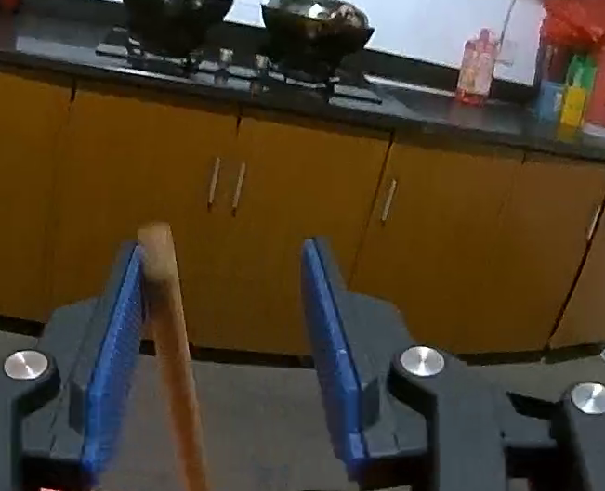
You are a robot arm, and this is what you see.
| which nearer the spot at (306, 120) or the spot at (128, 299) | the spot at (128, 299) |
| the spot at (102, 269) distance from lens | 1.4m |
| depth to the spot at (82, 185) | 1.3m |
